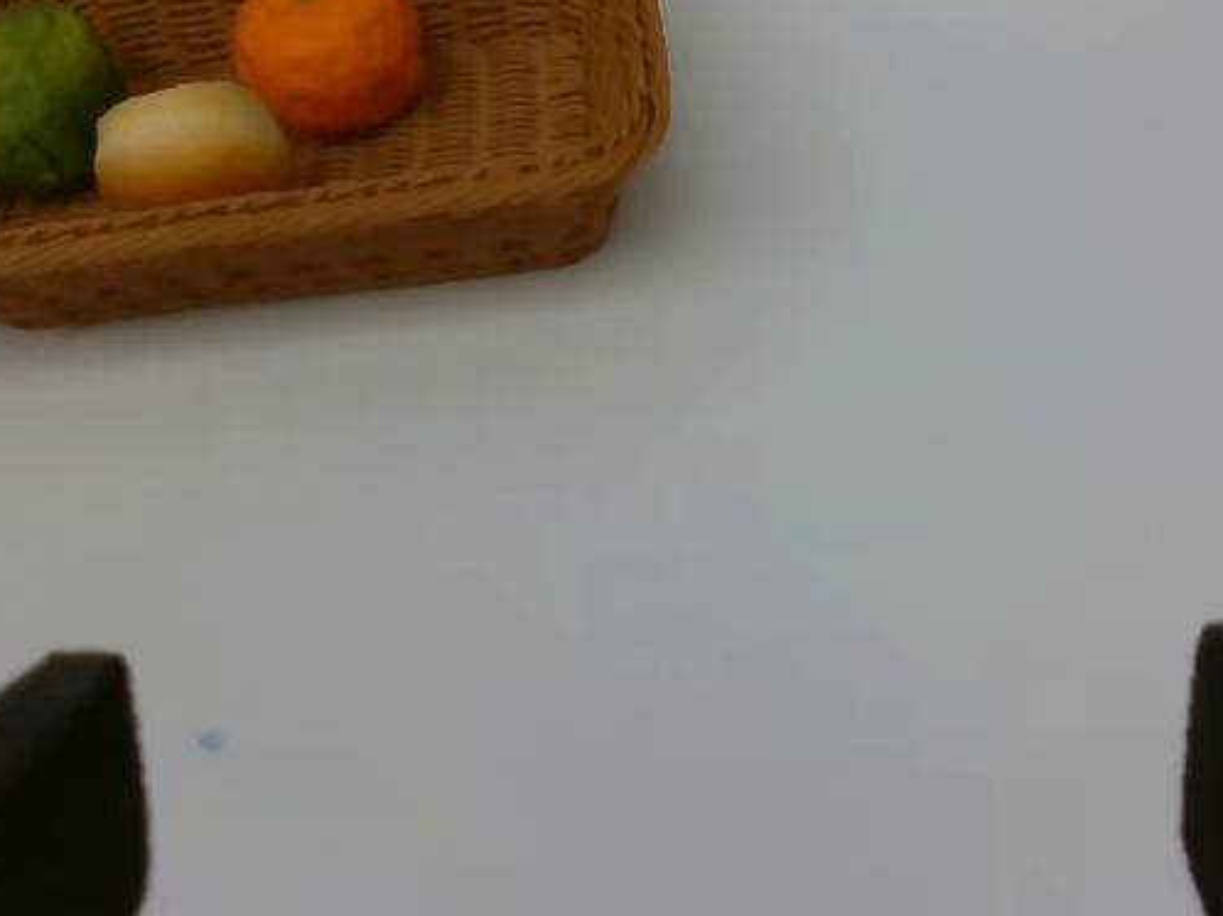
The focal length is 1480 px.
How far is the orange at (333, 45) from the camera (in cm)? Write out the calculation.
True span: about 7.1 cm
Endpoints: (234, 45), (421, 45)
Apparent span = 421 - 234 = 187 px
Distance from the camera = focal length * true span / apparent span = 1480 * 7.1 / 187 = 56.2 cm
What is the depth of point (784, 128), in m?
0.591
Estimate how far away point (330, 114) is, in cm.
57.5
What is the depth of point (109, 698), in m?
0.114
